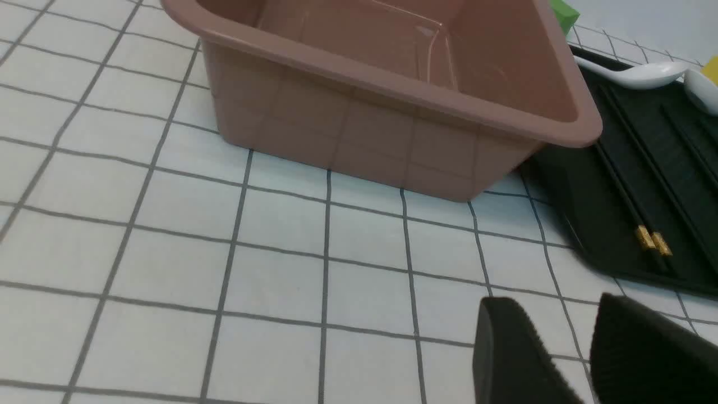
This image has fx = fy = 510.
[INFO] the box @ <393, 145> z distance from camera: 280 mm
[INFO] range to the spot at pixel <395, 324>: 250 mm
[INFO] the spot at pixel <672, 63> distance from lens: 540 mm
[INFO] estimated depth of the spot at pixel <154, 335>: 211 mm
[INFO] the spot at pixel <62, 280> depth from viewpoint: 215 mm
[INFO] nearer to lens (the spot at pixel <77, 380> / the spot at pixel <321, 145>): the spot at pixel <77, 380>
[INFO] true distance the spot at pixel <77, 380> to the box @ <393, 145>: 183 mm
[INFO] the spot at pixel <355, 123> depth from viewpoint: 267 mm
